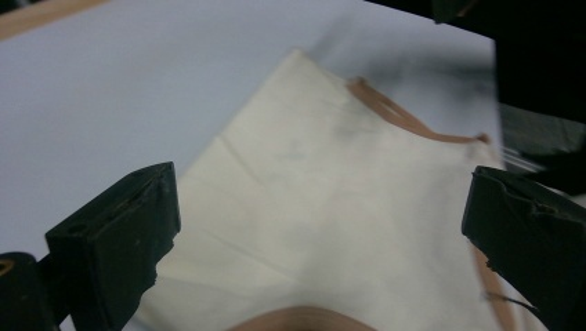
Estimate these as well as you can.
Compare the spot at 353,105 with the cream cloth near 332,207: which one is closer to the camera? The cream cloth near 332,207.
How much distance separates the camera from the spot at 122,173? Around 21.0 centimetres.
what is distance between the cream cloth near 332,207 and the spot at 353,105 Around 12.6 centimetres.
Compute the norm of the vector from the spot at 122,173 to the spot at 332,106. Around 18.8 centimetres.
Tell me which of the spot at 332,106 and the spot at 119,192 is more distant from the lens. The spot at 332,106.
